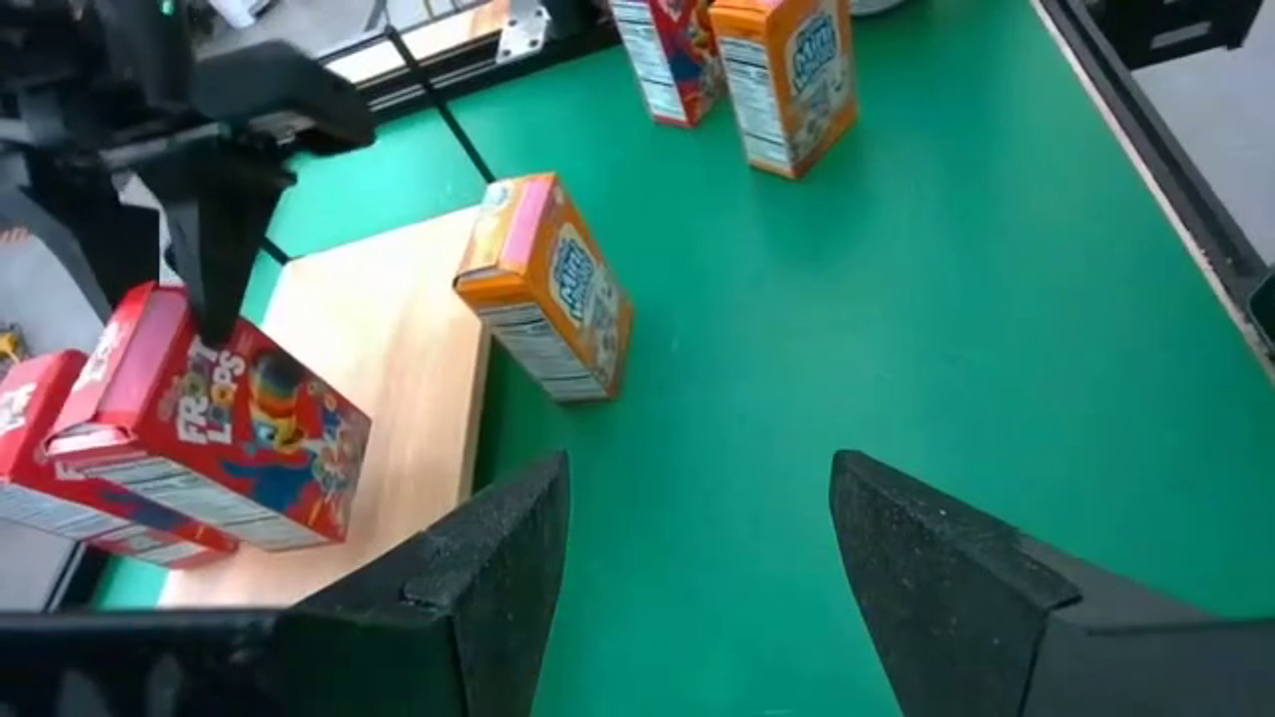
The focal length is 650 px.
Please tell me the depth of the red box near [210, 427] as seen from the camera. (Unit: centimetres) About 26.1 centimetres.
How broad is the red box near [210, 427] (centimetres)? About 8.4 centimetres.
